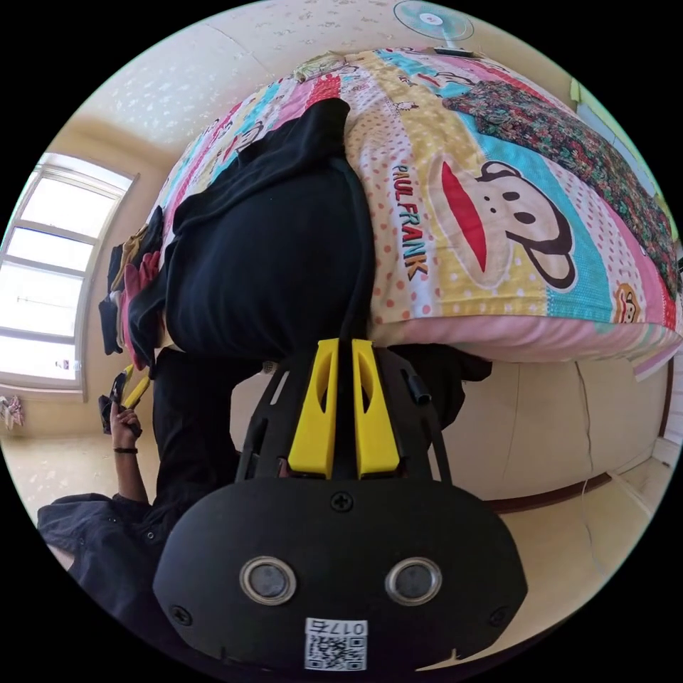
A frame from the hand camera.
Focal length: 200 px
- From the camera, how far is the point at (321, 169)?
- I'd estimate 22.8 cm.
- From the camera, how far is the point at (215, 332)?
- I'd estimate 30.0 cm.
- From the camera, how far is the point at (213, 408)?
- I'd estimate 43.7 cm.
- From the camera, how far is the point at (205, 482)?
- I'd estimate 32.0 cm.
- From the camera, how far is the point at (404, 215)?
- I'd estimate 18.9 cm.
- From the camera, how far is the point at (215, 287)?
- I'd estimate 27.7 cm.
